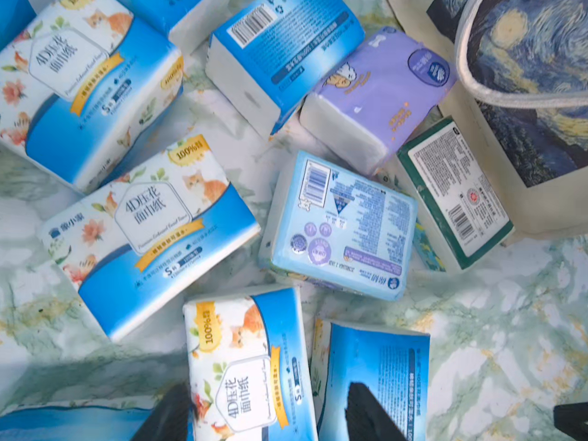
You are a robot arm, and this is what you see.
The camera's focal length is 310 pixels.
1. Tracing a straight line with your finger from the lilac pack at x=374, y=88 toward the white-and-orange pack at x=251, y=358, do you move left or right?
left
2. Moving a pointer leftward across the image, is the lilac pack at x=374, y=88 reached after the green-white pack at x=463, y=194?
yes
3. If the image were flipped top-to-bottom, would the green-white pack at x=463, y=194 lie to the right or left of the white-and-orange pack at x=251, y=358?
right
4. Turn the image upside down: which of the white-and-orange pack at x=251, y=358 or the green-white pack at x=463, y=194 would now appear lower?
the green-white pack
